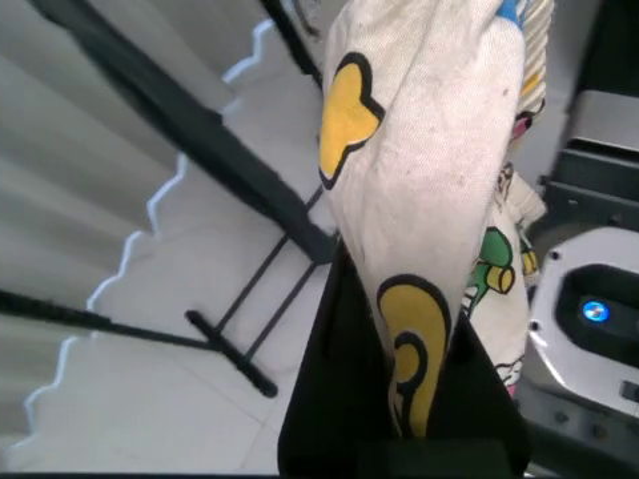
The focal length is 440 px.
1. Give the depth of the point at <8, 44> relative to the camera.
42.7 inches
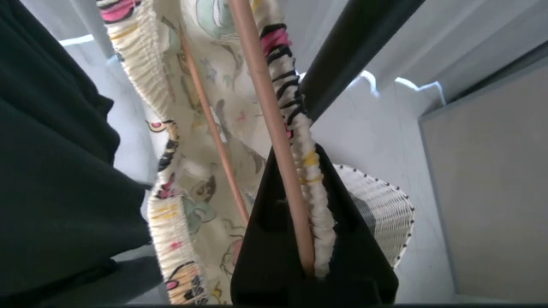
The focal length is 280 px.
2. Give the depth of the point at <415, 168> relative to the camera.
51.0 inches
